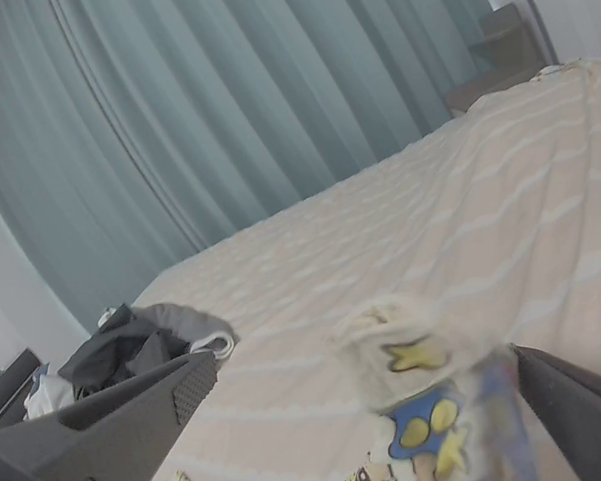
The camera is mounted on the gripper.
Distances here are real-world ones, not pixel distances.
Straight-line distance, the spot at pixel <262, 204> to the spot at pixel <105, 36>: four feet.
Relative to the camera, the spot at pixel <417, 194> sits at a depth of two feet.
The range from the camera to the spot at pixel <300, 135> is four feet.
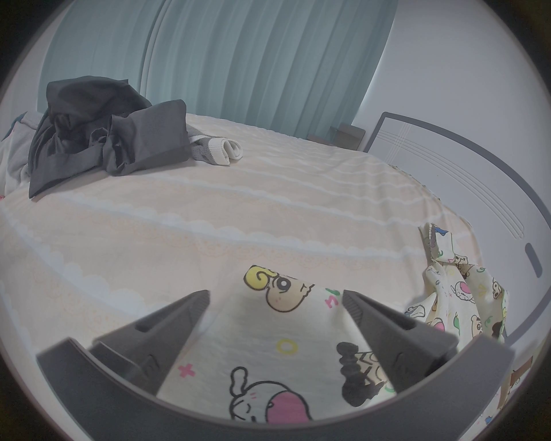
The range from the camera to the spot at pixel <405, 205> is one foot.
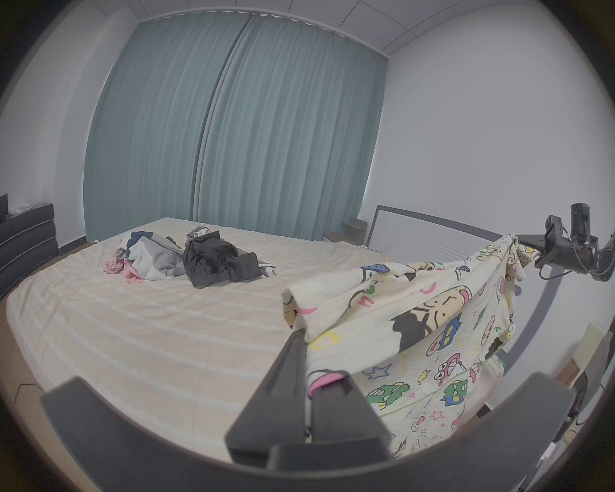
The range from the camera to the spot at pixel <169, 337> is one foot.
